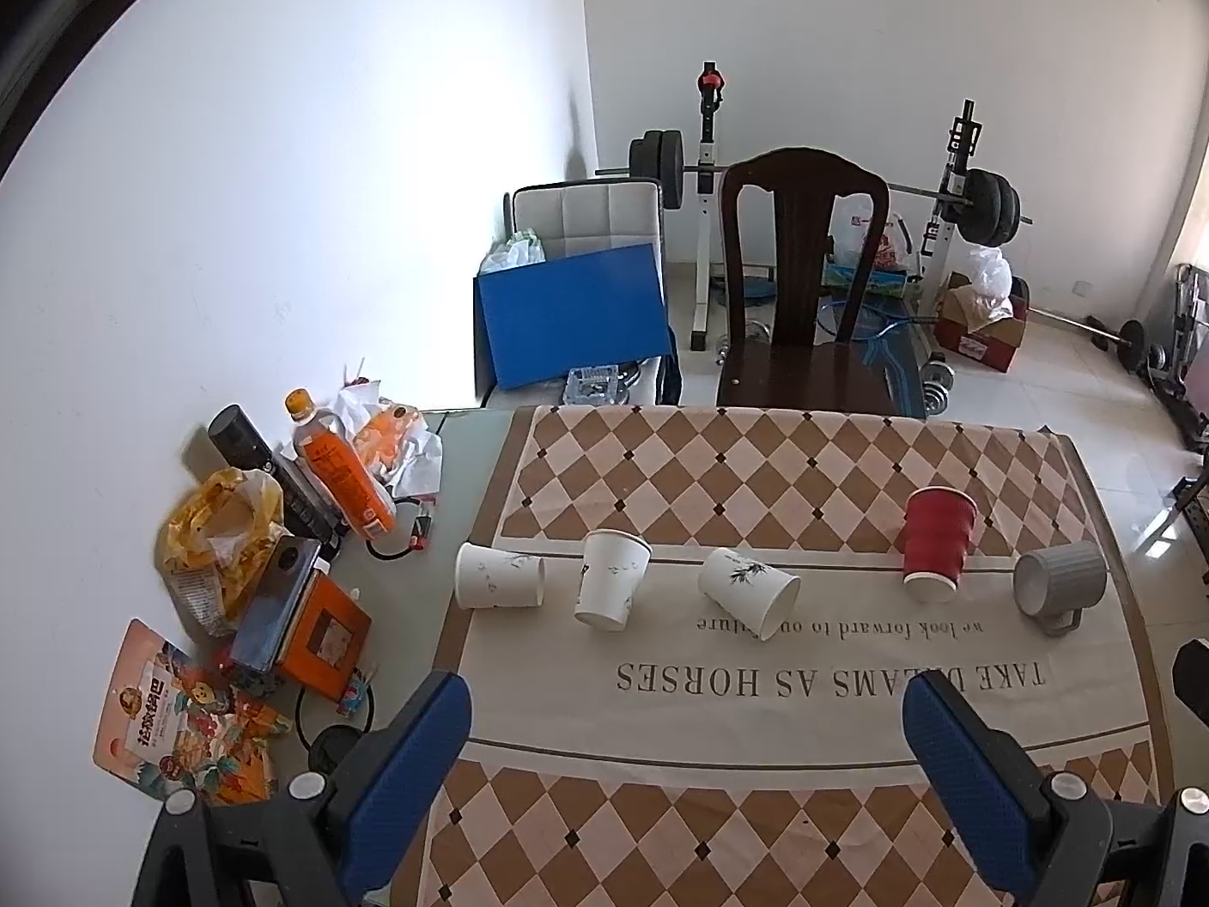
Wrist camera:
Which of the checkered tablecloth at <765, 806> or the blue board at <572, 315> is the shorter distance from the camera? That would be the checkered tablecloth.
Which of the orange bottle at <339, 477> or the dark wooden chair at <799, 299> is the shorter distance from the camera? That would be the orange bottle.
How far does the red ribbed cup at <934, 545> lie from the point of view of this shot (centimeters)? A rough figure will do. Maybe 54 centimeters.
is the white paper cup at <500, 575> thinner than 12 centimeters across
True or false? true
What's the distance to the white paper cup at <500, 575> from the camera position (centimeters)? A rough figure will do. Roughly 54 centimeters from the viewpoint.
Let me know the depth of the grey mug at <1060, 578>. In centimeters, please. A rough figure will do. About 50 centimeters from the camera.
